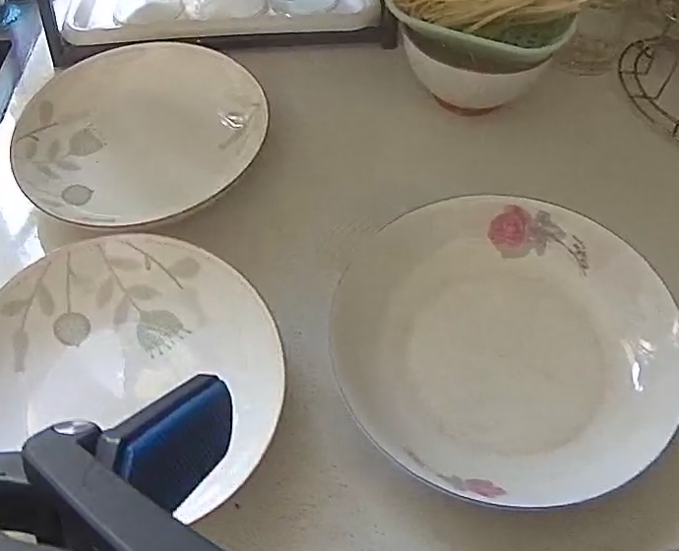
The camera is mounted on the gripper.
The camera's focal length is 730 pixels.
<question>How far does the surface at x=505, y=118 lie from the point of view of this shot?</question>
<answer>~0.552 m</answer>
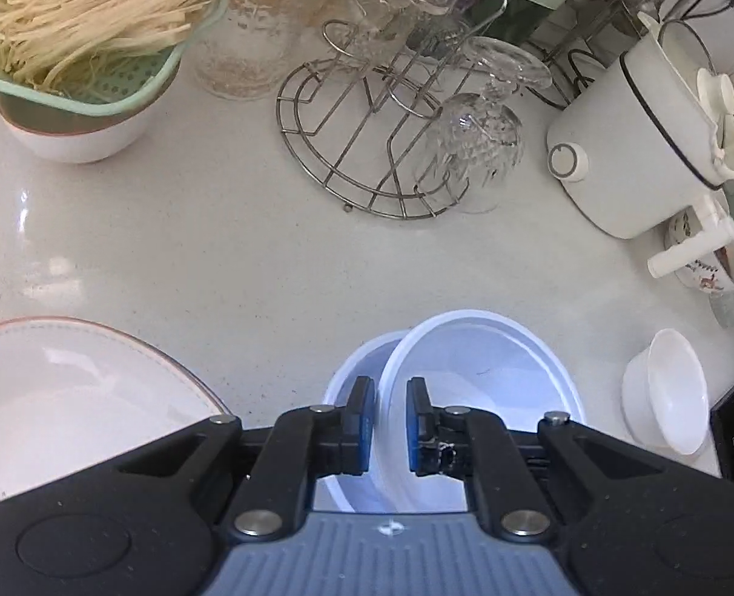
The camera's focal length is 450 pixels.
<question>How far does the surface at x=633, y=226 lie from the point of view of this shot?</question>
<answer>~0.418 m</answer>
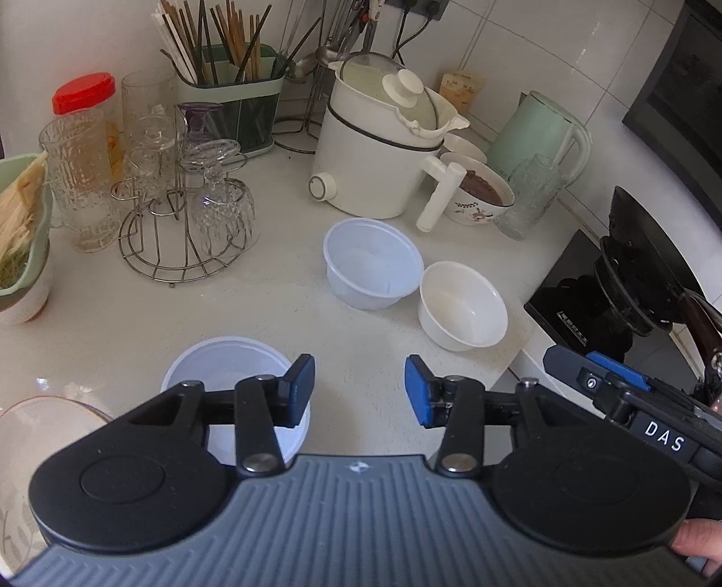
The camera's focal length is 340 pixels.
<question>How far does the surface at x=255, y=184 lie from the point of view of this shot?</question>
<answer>~0.471 m</answer>
